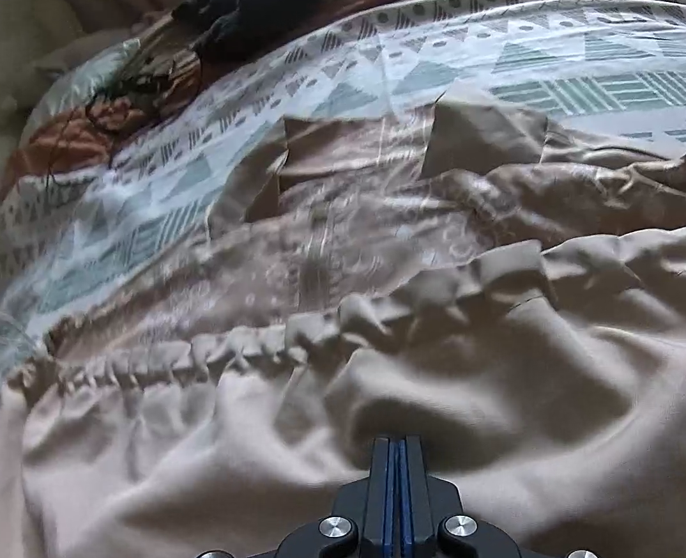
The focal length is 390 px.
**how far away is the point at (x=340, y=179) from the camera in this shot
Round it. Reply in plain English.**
Measured from the camera, the point at (x=340, y=179) is 22 cm away.

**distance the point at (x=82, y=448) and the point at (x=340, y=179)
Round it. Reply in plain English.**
The real-world distance between the point at (x=82, y=448) and the point at (x=340, y=179) is approximately 21 cm.

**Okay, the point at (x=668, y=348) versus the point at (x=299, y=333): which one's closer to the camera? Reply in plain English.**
Comparing the point at (x=668, y=348) with the point at (x=299, y=333), the nearer to the camera is the point at (x=668, y=348).

